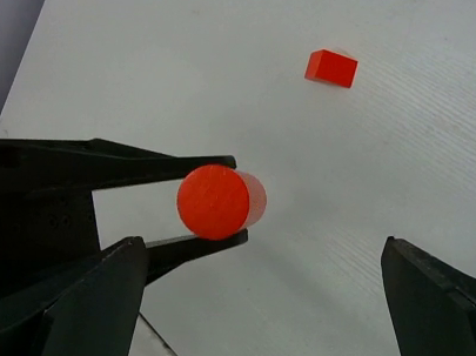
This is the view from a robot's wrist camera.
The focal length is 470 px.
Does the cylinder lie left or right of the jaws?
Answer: Left.
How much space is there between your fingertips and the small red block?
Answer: 29.2cm.
